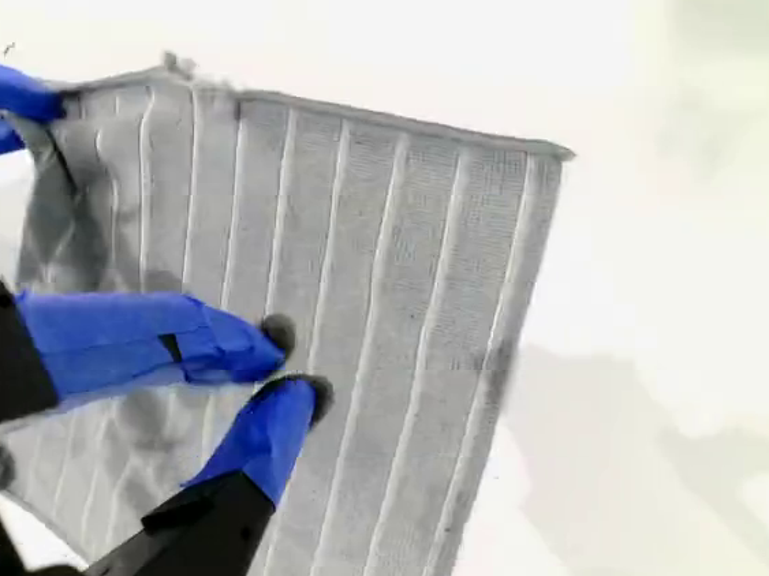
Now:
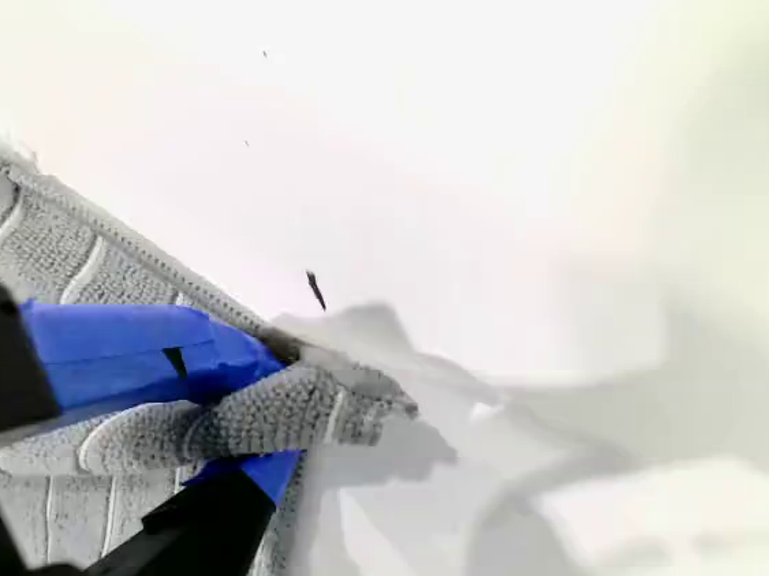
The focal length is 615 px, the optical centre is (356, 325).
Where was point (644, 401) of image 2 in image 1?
out of view
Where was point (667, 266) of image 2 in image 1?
out of view
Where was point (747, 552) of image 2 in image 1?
out of view
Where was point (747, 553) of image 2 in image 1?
out of view
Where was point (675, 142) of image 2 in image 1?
out of view
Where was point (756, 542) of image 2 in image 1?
out of view
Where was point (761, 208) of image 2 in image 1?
out of view
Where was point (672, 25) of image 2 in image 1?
out of view
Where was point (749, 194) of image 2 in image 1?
out of view
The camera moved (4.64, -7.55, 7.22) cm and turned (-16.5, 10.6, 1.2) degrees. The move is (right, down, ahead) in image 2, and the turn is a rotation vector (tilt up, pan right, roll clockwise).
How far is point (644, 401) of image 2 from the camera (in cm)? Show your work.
Match in image 1: out of view, so can't triangulate
Depth by eye ≈ 12.8 cm
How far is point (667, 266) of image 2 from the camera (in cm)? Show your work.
Match in image 1: out of view, so can't triangulate
Depth by eye ≈ 12.3 cm
